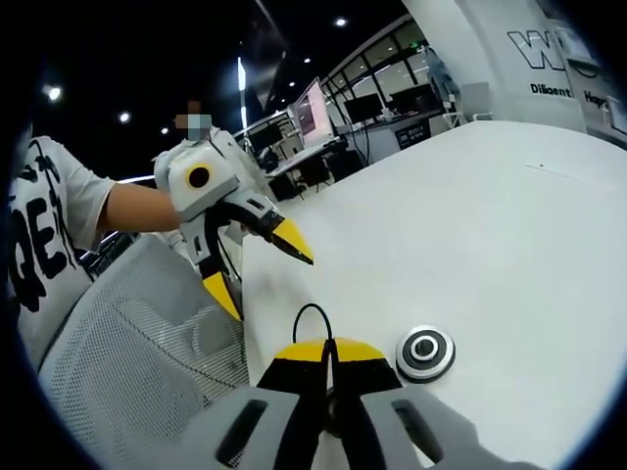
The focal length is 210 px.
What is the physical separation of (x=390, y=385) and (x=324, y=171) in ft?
10.799

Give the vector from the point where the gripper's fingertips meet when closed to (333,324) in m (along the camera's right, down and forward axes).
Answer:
(0.008, 0.021, 0.070)

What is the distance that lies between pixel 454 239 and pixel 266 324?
248 millimetres

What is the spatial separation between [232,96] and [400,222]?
4.250 m

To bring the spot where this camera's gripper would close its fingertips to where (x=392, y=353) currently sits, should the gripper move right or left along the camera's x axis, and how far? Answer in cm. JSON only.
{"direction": "right", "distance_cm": 5.2}

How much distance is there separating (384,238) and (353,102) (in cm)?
240.9

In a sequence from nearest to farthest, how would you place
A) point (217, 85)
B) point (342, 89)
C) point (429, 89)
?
1. point (429, 89)
2. point (217, 85)
3. point (342, 89)

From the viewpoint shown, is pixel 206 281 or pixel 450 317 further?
pixel 206 281

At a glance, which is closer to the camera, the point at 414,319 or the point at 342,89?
the point at 414,319

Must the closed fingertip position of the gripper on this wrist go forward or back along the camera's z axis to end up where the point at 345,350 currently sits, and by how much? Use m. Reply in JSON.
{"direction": "back", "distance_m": 0.035}

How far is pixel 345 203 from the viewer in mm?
449

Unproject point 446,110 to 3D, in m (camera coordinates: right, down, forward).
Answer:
(1.337, -1.411, 1.611)

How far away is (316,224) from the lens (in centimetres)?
41.6

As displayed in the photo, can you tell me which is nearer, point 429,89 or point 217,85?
point 429,89

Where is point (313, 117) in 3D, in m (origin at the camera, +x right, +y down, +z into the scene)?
(-0.030, -0.473, 0.699)

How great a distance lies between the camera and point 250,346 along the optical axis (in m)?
0.212

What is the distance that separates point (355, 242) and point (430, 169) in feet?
0.919

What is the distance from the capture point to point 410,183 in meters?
0.392

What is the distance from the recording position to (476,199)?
0.818 ft

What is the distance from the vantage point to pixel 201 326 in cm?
20.9

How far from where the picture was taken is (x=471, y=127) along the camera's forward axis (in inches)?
24.20

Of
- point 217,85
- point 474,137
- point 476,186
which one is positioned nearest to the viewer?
point 476,186

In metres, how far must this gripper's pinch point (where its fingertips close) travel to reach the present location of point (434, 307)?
0.101

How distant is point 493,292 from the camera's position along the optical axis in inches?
5.29

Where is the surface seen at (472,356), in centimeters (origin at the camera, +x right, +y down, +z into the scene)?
(11.0, 8.4, 10.4)

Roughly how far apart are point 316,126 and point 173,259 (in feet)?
2.213

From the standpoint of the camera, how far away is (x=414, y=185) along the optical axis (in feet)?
1.239
